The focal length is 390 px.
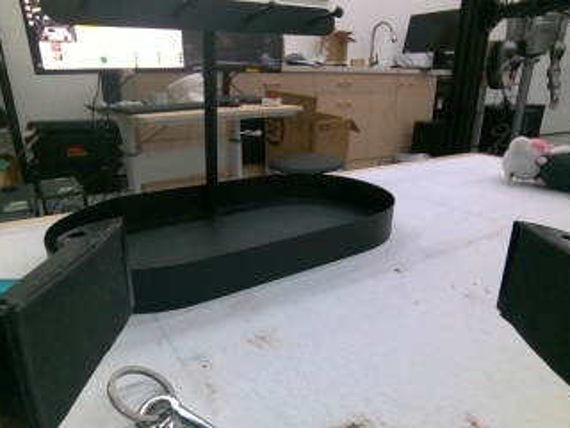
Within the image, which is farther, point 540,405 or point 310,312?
point 310,312

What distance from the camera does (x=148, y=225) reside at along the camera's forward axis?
0.357m

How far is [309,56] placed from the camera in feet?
9.941

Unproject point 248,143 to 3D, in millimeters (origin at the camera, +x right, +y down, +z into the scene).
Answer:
(-265, -505, 2770)

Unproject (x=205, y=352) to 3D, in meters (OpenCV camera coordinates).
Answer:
(-0.042, 0.072, 0.201)

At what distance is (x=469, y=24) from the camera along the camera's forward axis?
4.343ft

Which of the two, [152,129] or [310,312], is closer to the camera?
[310,312]

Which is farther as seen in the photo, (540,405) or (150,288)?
(150,288)

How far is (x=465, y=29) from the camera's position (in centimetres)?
133.9

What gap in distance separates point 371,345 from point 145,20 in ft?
0.901

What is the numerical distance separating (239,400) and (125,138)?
5.719 feet

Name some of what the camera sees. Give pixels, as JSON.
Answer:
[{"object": "key ring", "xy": [150, 403]}]

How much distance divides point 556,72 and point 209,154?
12.884 ft

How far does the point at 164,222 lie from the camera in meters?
0.365

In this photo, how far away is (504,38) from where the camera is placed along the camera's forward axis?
10.318 feet

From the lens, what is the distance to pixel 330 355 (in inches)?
7.91

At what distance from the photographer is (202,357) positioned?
0.197m

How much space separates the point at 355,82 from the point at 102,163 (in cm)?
197.9
